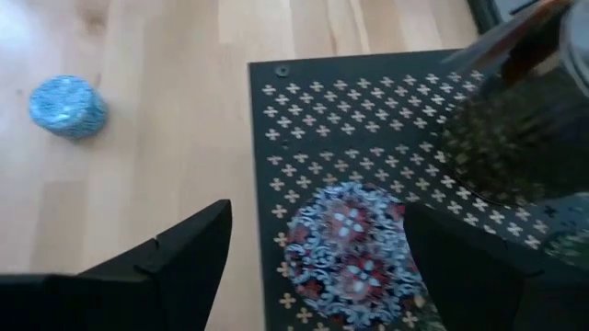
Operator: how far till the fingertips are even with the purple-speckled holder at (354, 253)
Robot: 1.1 cm.
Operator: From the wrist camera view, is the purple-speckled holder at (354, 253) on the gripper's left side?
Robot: no
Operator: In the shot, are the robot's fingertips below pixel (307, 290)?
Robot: No.
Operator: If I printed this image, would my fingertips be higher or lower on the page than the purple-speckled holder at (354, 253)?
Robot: Higher.
